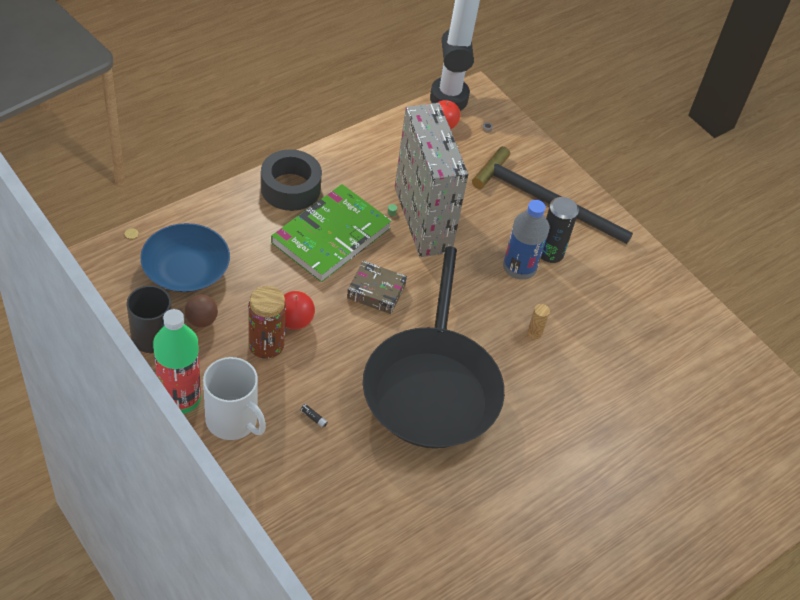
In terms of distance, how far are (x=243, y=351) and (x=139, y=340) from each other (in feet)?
0.579

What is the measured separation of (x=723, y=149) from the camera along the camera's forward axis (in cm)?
372.9

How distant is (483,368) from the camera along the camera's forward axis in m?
2.056

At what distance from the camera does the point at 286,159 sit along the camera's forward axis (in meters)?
2.289

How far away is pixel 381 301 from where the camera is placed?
211.9 centimetres

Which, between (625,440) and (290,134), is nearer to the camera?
(625,440)

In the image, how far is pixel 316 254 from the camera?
2.177 meters

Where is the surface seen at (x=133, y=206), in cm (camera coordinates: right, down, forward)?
(-74.7, -26.2, 334.6)

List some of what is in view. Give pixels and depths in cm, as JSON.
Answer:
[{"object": "cylinder", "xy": [538, 321], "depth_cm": 209.6}, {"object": "bottle", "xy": [178, 361], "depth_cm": 185.0}]

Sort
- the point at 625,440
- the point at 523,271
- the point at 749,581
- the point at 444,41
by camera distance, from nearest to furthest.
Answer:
1. the point at 749,581
2. the point at 625,440
3. the point at 523,271
4. the point at 444,41

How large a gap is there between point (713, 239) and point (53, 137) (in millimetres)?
1947

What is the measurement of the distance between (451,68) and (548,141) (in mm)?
253

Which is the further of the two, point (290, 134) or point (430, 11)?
point (430, 11)

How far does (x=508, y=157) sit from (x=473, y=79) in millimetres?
234

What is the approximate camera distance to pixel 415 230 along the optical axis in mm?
2223

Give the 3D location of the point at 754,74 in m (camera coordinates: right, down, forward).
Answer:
(1.067, -0.679, 3.595)

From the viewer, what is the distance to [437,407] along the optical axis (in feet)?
6.632

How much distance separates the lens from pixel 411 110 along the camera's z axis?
2.155 meters
